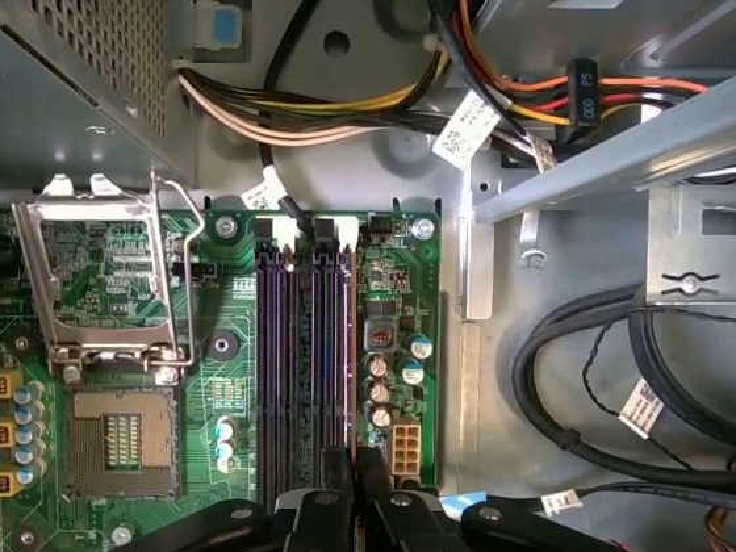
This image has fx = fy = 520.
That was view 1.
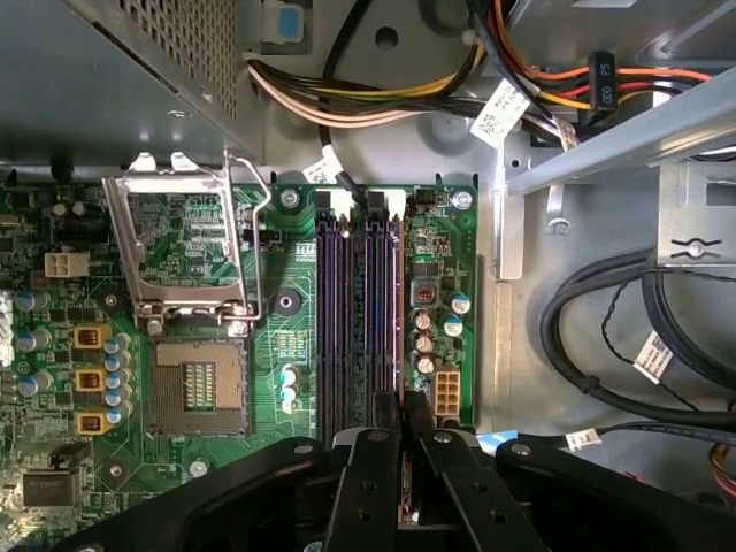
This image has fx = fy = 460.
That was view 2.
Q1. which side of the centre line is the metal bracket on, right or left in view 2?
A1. Left.

